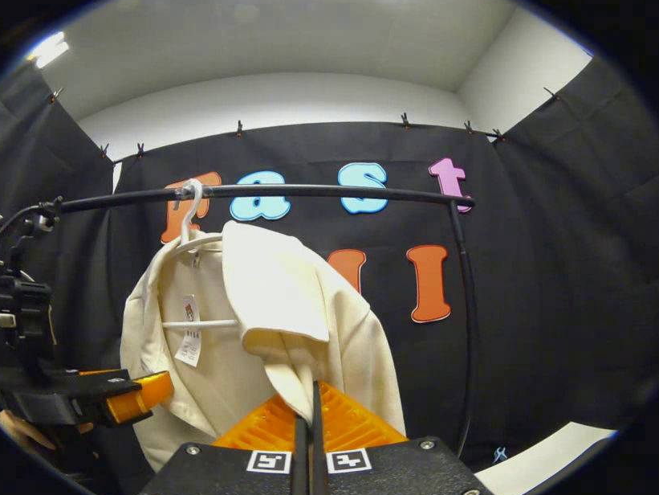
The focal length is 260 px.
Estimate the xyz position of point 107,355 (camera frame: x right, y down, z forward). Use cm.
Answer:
(-93.7, 51.9, 69.1)

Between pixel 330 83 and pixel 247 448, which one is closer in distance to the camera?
pixel 247 448

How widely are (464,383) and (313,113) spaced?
187.2 cm

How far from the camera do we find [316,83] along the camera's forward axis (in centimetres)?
157.4

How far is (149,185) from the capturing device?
103.0 cm

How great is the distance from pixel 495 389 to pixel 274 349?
4.049 feet

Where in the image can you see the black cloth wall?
(556, 286)

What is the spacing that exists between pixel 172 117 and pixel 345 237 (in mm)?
1508

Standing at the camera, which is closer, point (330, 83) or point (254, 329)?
point (254, 329)

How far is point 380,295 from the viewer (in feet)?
2.960

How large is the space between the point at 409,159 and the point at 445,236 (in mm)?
446

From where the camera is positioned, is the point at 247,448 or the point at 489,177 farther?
the point at 489,177

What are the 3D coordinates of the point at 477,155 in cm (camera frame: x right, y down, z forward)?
(83.5, -58.0, 116.5)

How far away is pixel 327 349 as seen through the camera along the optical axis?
16.2 centimetres

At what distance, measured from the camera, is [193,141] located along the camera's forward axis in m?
1.126

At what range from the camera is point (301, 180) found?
1.070 meters

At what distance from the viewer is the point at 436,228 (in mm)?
984

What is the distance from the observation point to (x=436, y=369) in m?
0.831
